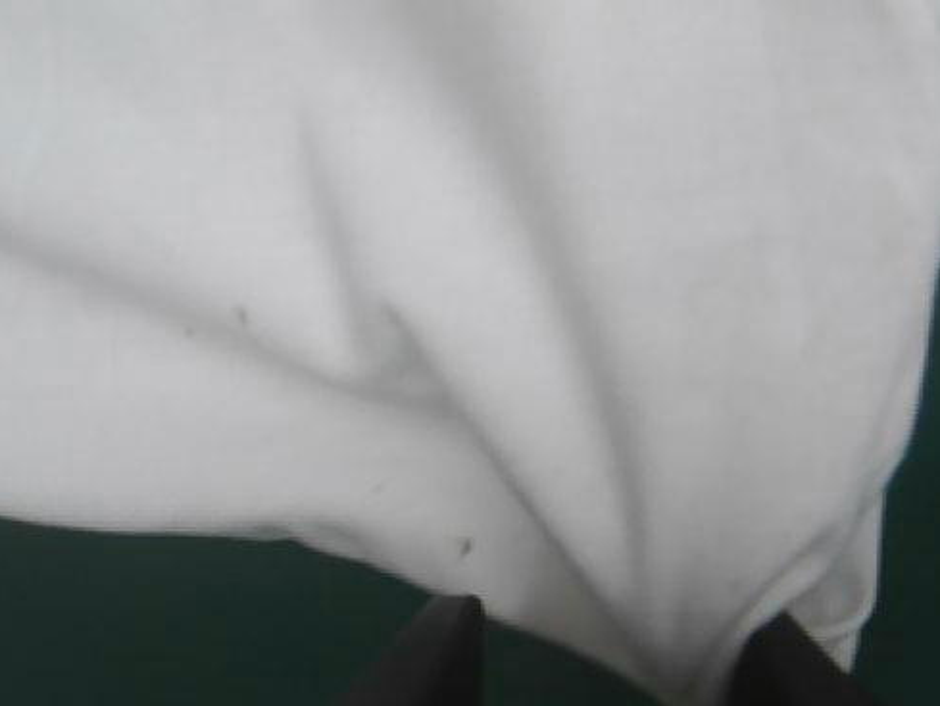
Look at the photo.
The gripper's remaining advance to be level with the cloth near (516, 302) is 2.9 cm.
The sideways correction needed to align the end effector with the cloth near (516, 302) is 1.2 cm to the left.
